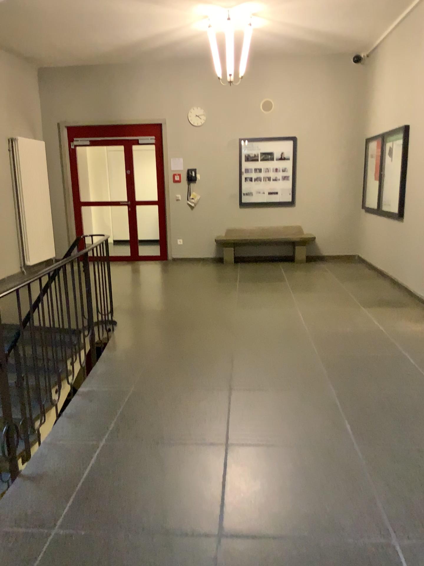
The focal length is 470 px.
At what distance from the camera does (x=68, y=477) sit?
2.30 m

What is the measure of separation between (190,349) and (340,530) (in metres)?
2.26

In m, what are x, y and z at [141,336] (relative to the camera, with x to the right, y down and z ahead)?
(-0.65, 0.55, 4.38)

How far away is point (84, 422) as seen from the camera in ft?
9.34

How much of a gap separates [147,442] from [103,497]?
49 cm

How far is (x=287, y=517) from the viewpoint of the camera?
200cm

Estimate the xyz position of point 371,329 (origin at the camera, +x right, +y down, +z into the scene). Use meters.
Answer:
(1.52, 0.50, 4.45)

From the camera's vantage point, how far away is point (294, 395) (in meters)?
3.13

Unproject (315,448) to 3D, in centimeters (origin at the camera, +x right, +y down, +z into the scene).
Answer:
(56, 92, 251)

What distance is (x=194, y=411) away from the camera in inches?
116

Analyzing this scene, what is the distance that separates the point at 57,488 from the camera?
7.27ft

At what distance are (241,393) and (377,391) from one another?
3.03ft

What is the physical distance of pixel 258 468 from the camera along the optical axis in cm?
234

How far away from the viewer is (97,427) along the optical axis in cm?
279

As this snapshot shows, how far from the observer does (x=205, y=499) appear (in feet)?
6.96

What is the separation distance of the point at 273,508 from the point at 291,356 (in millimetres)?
1860

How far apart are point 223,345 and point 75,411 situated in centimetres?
151
